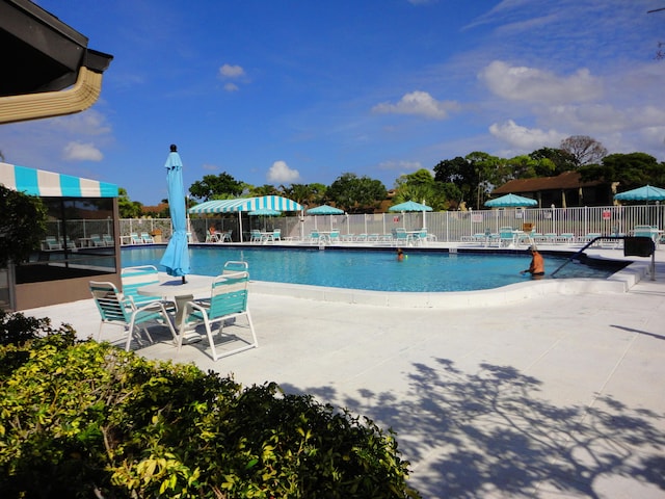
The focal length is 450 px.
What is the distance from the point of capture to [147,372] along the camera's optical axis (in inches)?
97.9

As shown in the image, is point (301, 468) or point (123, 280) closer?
point (301, 468)

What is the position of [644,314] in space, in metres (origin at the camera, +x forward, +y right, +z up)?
(6.08, 4.24, -0.88)

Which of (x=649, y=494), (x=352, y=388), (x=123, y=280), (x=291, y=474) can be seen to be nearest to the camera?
(x=291, y=474)

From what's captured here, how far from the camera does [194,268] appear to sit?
17.4 metres

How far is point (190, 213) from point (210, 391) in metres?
31.1

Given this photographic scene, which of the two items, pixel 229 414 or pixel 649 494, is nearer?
pixel 229 414

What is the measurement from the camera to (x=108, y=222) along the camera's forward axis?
423 inches

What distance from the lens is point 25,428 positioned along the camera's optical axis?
79.6 inches

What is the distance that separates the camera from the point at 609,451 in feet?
8.90

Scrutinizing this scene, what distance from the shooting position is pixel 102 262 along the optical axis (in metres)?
9.66

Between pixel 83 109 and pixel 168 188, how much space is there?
18.0ft

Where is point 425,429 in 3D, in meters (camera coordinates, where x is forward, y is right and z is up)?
(3.06, 0.64, -1.23)

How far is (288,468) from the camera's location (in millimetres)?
1504

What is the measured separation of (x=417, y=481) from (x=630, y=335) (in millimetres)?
3917

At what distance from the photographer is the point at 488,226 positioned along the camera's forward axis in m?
22.8

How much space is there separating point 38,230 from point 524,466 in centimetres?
410

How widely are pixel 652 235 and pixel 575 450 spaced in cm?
1708

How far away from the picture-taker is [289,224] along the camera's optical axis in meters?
29.7

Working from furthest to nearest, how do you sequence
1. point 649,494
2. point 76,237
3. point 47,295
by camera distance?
point 76,237, point 47,295, point 649,494

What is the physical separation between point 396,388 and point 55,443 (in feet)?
8.72

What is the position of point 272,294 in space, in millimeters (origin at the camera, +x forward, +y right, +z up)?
(8492, -1133, -857)

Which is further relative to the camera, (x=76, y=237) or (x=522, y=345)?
(x=76, y=237)
